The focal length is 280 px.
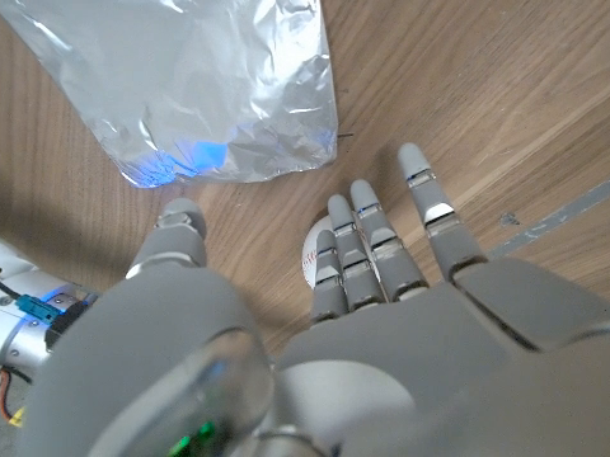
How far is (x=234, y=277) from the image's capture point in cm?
34.6

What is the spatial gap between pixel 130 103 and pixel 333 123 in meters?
0.143

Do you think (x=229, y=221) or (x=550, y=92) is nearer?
(x=550, y=92)

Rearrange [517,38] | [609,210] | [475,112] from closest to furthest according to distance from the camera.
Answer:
1. [517,38]
2. [475,112]
3. [609,210]

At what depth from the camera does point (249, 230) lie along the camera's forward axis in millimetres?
289

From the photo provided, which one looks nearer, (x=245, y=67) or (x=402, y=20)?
(x=402, y=20)

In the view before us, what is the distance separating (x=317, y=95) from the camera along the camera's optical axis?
0.178m

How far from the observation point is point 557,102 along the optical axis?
0.558 feet

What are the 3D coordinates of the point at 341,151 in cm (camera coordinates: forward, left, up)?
(21.8, -2.9, 5.4)

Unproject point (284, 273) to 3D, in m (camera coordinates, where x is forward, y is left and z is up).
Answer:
(0.328, 0.023, -0.048)

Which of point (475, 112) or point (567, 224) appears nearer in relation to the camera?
point (475, 112)

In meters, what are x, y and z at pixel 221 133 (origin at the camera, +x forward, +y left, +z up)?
(0.209, 0.058, 0.062)

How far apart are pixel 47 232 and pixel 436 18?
41.2 cm

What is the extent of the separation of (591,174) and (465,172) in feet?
0.306

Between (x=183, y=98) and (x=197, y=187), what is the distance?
7.9 cm

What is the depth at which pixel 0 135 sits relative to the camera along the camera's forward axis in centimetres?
25.7

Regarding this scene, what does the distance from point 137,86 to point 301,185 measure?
128 mm

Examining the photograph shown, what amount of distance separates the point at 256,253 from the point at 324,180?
0.390ft

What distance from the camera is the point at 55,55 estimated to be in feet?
0.654

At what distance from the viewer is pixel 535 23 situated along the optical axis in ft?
0.485

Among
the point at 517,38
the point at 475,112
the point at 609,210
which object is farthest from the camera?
the point at 609,210

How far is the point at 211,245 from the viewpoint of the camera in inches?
12.33

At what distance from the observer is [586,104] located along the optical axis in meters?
0.168
